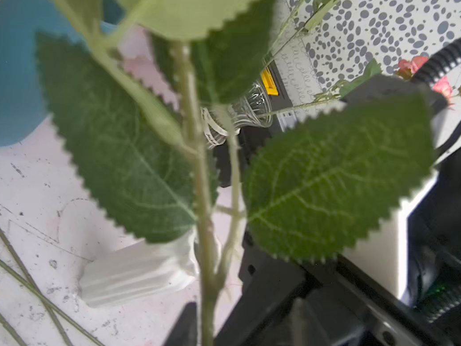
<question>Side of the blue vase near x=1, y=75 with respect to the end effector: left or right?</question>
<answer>Left.</answer>
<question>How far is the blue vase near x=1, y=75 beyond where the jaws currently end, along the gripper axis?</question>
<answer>193 mm.</answer>
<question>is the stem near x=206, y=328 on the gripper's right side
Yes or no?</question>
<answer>No.</answer>
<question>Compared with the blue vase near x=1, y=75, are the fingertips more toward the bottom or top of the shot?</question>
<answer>Bottom.</answer>
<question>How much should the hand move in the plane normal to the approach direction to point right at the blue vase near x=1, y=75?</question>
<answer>Left by 209 mm; up by 25 mm.</answer>
